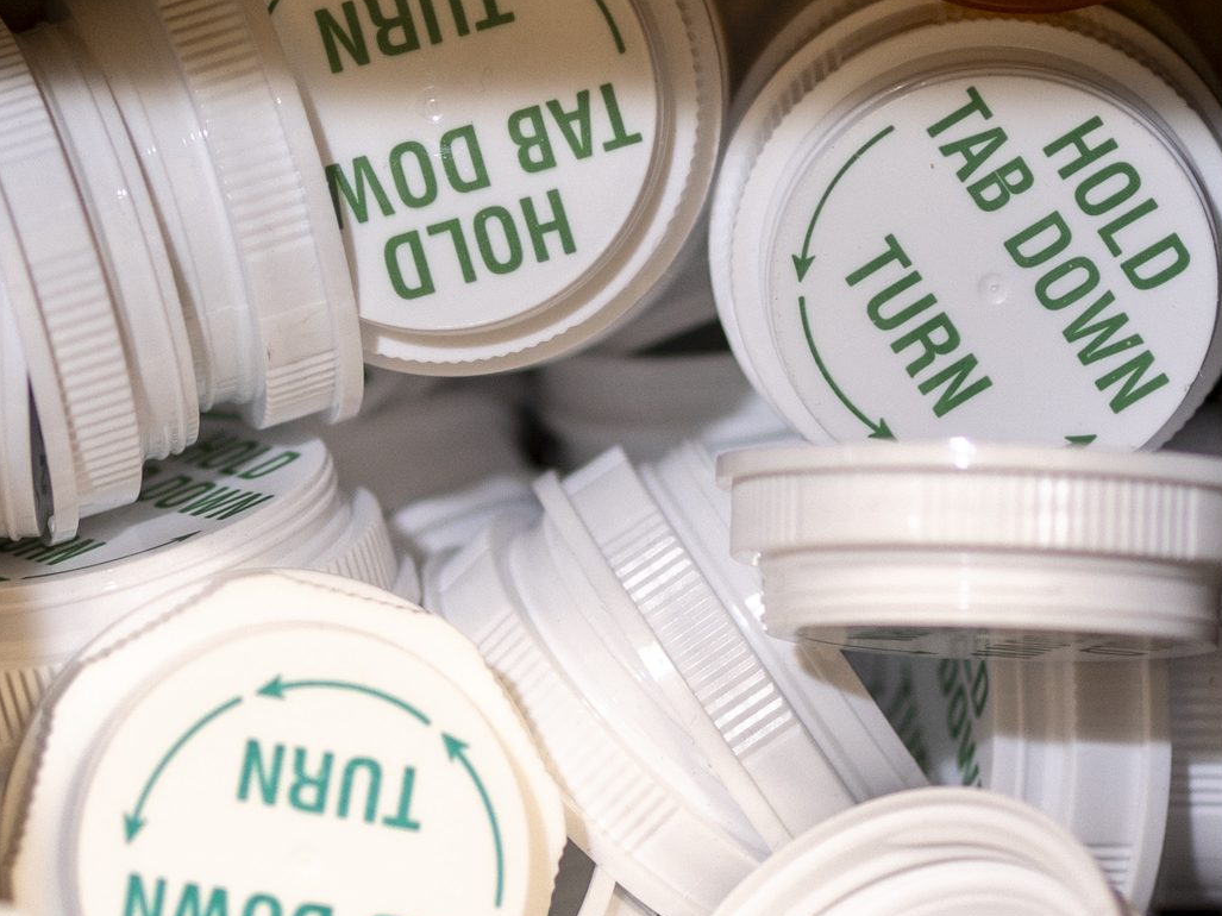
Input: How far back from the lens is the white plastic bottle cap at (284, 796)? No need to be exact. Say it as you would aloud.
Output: two hundred seventy-one millimetres
